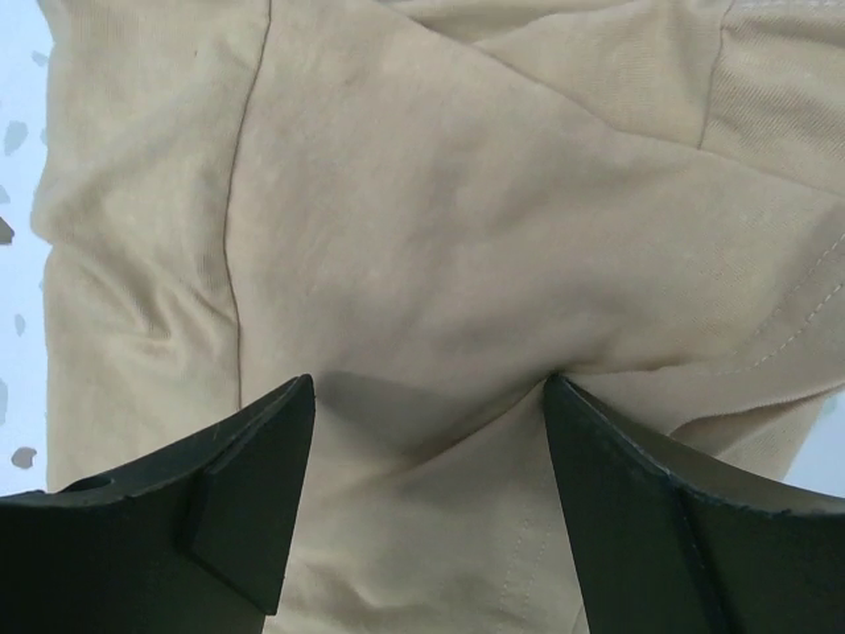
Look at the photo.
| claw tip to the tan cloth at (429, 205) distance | 2.0 inches. |
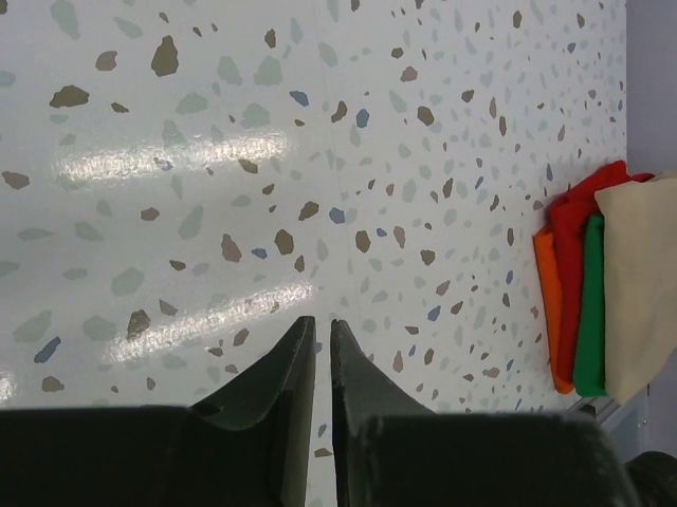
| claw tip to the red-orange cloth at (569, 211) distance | 16.2 inches. |
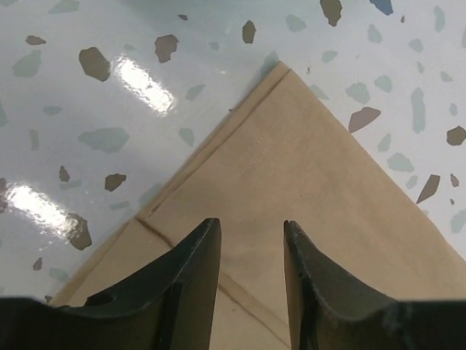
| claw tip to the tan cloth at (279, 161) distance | 3.3 inches. |
